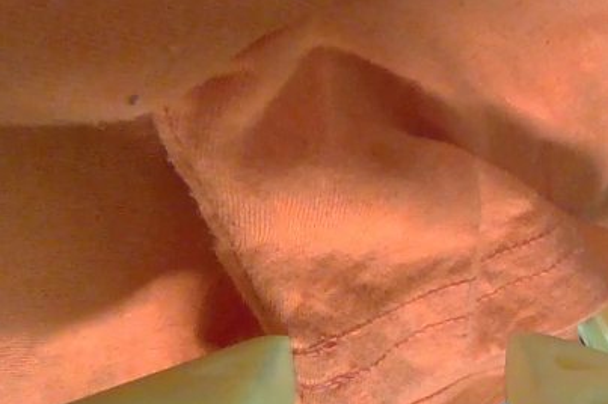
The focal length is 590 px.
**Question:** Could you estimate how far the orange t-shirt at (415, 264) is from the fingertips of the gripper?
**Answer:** 2.2 cm.

